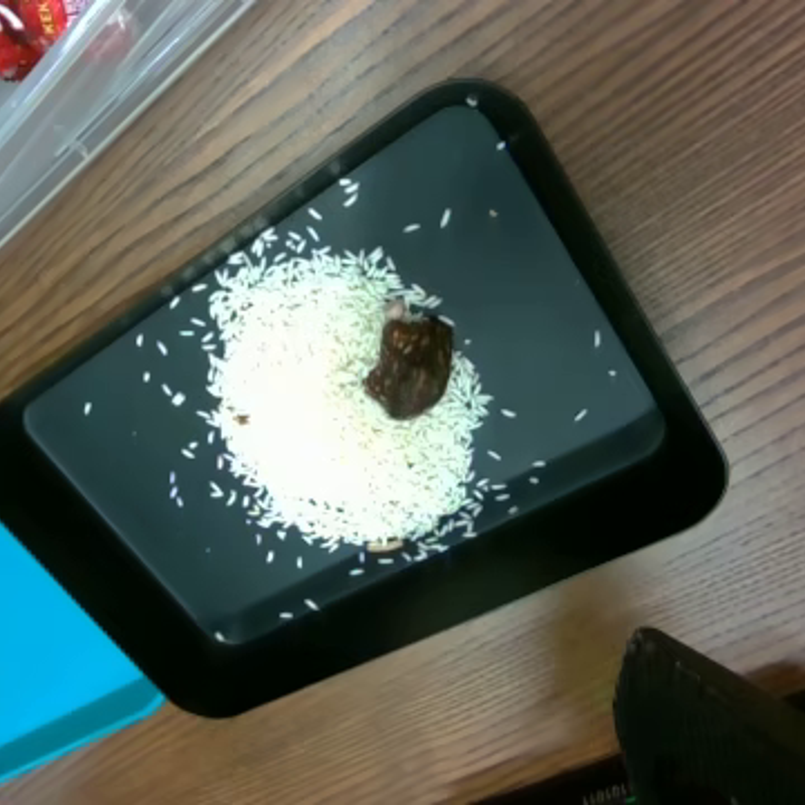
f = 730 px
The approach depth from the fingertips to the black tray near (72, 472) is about 237 millimetres.
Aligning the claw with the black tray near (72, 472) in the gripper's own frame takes 112 millimetres left and 110 millimetres down.
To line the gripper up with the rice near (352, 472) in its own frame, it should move 23 millimetres right and 96 millimetres down.
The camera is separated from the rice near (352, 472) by 330 millimetres.
